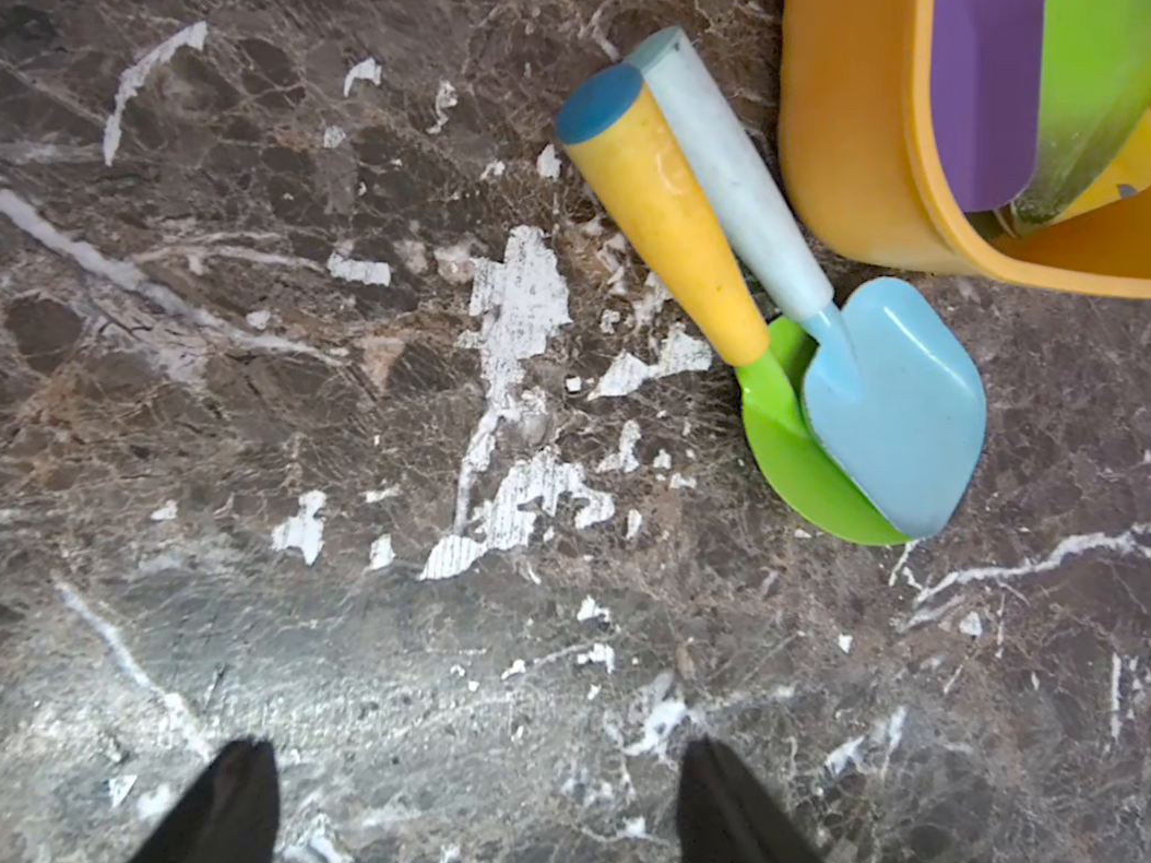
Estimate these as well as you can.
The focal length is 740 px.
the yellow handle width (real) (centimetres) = 2.2
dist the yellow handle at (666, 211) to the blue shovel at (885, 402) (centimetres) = 13.2
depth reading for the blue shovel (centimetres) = 26.8
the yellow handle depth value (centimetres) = 19.7
